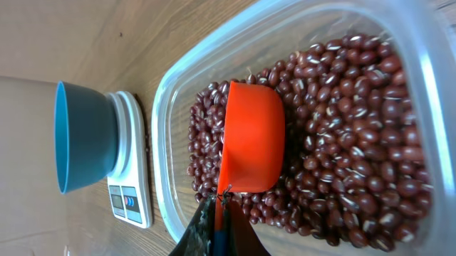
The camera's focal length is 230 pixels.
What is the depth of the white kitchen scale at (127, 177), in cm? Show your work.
Actual size ≈ 21.4 cm
Opposite edges: (120, 91), (131, 223)
Apparent size = sqrt((131 - 120)^2 + (223 - 91)^2) = 132 px
Depth = focal length * actual size / apparent size = 230 * 21.4 / 132 = 37.3 cm
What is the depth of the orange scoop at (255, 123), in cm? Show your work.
Actual size ≈ 5.4 cm
Opposite edges: (248, 191), (259, 85)
Apparent size = sqrt((259 - 248)^2 + (191 - 85)^2) = 107 px
Depth = focal length * actual size / apparent size = 230 * 5.4 / 107 = 11.6 cm
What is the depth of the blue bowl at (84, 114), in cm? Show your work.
Actual size ≈ 14.0 cm
Opposite edges: (85, 87), (85, 185)
Apparent size = 185 - 87 = 98 px
Depth = focal length * actual size / apparent size = 230 * 14.0 / 98 = 32.9 cm
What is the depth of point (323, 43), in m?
0.108
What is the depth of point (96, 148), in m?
0.308
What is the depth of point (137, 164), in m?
0.335
